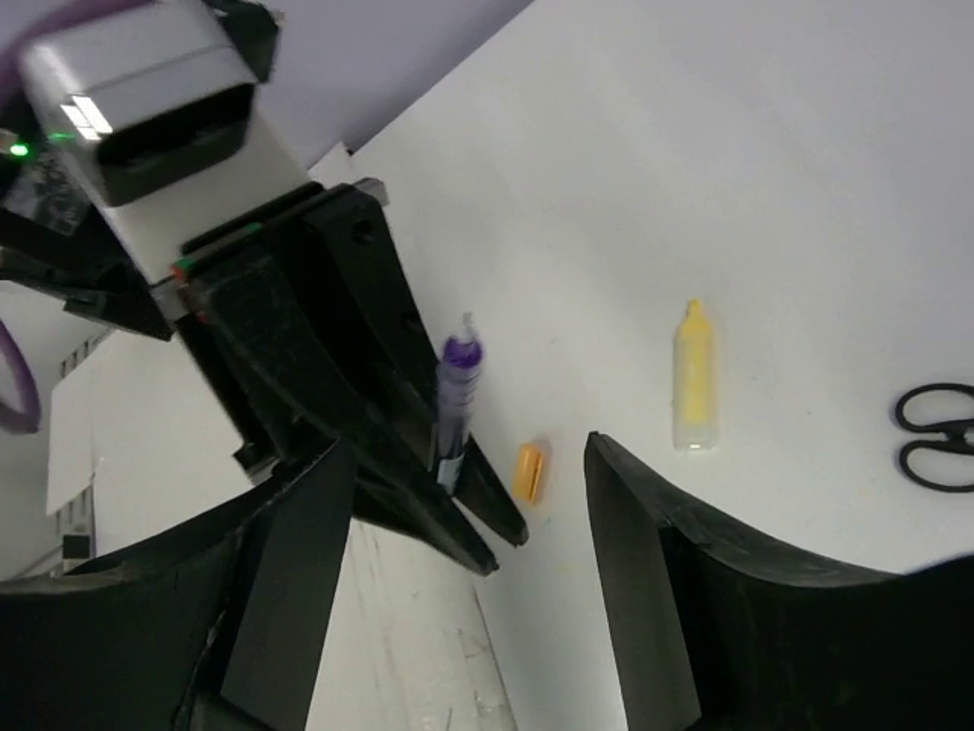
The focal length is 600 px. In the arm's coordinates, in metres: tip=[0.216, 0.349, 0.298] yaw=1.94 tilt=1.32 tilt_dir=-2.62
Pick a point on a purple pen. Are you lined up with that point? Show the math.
Purple pen: pixel (458, 372)
Going straight down, the gripper lands at: (707, 550)
Error right in the picture ≈ 0.008 m, ignoring height (the point only appears left of the landing spot because of the viewpoint)
Error up in the picture ≈ 0.012 m
Picture right, in the arm's axes = (cos(yaw), sin(yaw)) = (cos(1.94), sin(1.94)) = (-0.361, 0.933)
Picture up, in the arm's axes = (-sin(yaw), cos(yaw)) = (-0.933, -0.361)
Move = error right · picture right + error up · picture up = 0.008 · (-0.361, 0.933) + 0.012 · (-0.933, -0.361) = (-0.014, 0.003) m
Target = tip + move = (0.216, 0.349) + (-0.014, 0.003) = (0.202, 0.352) m
Distance to move = √((-0.014)² + 0.003²) = 0.014 m
Lined up (within 0.02 m)? 0.014 < 0.02, so yes
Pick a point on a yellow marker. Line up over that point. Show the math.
Yellow marker: pixel (694, 395)
Going straight down, the gripper lands at: (707, 550)
Error right in the picture ≈ 0.009 m, ignoring height (the point only appears left of the landing spot because of the viewpoint)
Error up in the picture ≈ 0.094 m
Picture right, in the arm's axes = (cos(yaw), sin(yaw)) = (cos(1.94), sin(1.94)) = (-0.361, 0.933)
Picture up, in the arm's axes = (-sin(yaw), cos(yaw)) = (-0.933, -0.361)
Move = error right · picture right + error up · picture up = 0.009 · (-0.361, 0.933) + 0.094 · (-0.933, -0.361) = (-0.091, -0.026) m
Target = tip + move = (0.216, 0.349) + (-0.091, -0.026) = (0.125, 0.323) m
Distance to move = √((-0.091)² + (-0.026)²) = 0.095 m
Lined up before the move (within 0.02 m)? 0.095 ≥ 0.02, so no
